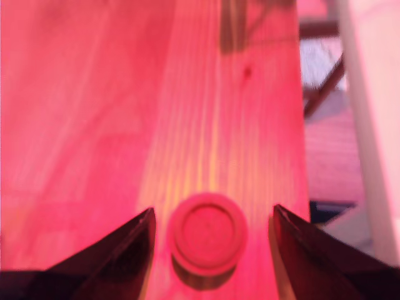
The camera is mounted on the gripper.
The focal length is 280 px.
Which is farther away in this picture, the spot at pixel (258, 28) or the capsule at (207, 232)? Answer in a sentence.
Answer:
The spot at pixel (258, 28) is more distant.
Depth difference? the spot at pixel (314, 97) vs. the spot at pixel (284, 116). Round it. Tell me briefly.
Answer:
Roughly 33 inches farther from the camera.
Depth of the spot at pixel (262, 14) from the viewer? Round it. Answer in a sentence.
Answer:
It's 8 inches away.
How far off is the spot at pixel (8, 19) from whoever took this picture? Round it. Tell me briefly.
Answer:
Around 7 inches.
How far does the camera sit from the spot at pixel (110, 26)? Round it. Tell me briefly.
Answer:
7 inches from the camera.
